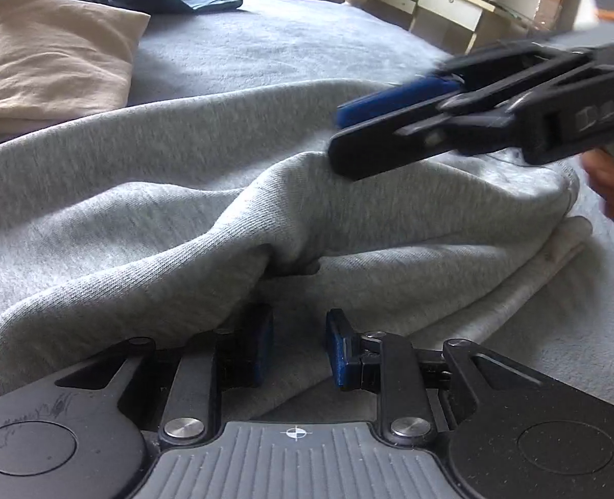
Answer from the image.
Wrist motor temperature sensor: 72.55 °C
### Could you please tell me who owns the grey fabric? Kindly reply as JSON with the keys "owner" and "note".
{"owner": null, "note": "I'm sorry, but the photo cannot show who owns the fabric."}

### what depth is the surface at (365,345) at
The camera is separated from the surface at (365,345) by 11.0 cm.

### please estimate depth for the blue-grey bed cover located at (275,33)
From where the picture was taken, the blue-grey bed cover located at (275,33) is about 52.9 cm away.

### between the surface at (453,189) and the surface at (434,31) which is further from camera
Of the two, the surface at (453,189) and the surface at (434,31), the farther is the surface at (434,31).

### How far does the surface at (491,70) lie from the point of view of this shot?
The surface at (491,70) lies at roughly 14.8 cm from the camera.

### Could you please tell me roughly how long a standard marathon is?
About 42.2 kilometres.

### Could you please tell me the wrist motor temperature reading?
The wrist motor temperature reading is 72.55 °C.

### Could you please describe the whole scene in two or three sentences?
A dark gripper with blue pads on its fingertips reaches in from the bottom of the view towards a crumpled grey piece of fabric on a blue-grey cloth surface. Another dark gripper with a blue pad comes in from the right, above the fabric. A beige cushion-like item lies at the upper left, and something like pale furniture with drawers is in the background.

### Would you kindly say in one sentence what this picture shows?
It shows two dark grippers with blue pads around a piece of grey fabric lying on a blue-grey cloth surface.

